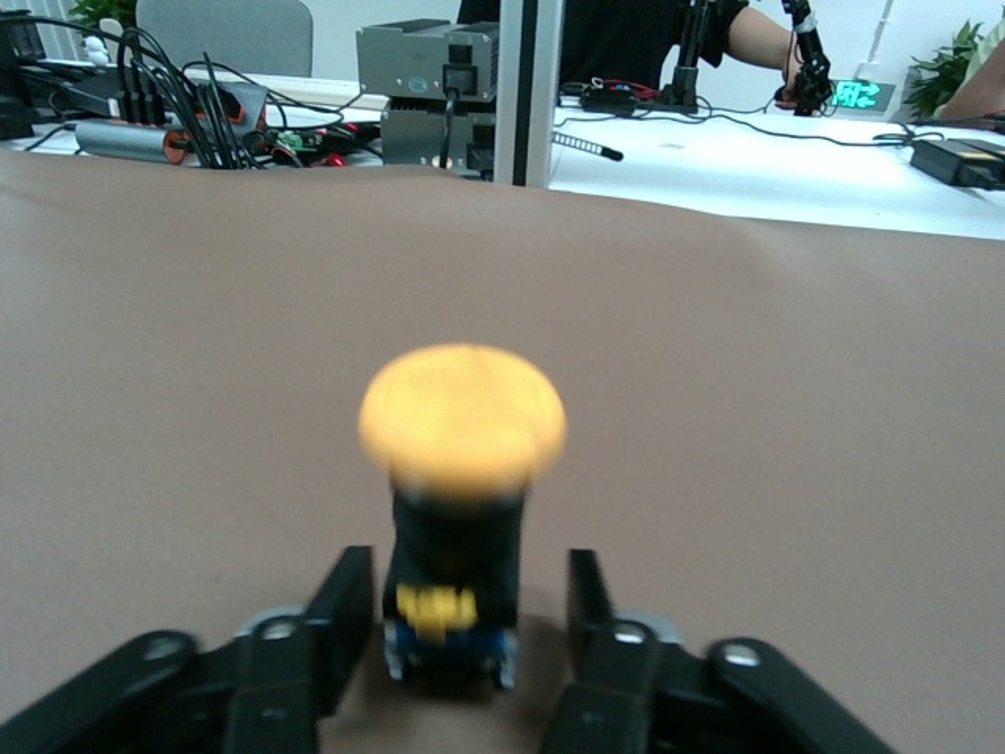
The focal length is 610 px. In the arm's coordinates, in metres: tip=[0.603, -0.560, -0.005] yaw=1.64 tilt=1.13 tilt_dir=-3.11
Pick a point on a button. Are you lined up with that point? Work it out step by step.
Button: pixel (464, 417)
Spot straight below the gripper: (469, 613)
Offset right in the picture ≈ -0.001 m
Offset up in the picture ≈ -0.016 m, after correcting for the viewing angle (in raw pixels, the point is above the landing spot)
Picture right, in the arm's axes = (cos(yaw), sin(yaw)) = (cos(1.64), sin(1.64)) = (-0.069, 0.998)
Picture up, in the arm's axes = (-sin(yaw), cos(yaw)) = (-0.998, -0.069)
Move = offset right * picture right + offset up * picture up = -0.001 * (-0.069, 0.998) + (-0.016) * (-0.998, -0.069) = (0.016, 0.000) m
New position = tip + move = (0.603, -0.560) + (0.016, 0.000) = (0.619, -0.560) m
Length of the move = sqrt(0.016^2 + 0.000^2) = 0.016 m
Lined up (within 0.02 m)? 0.016 < 0.02, so yes
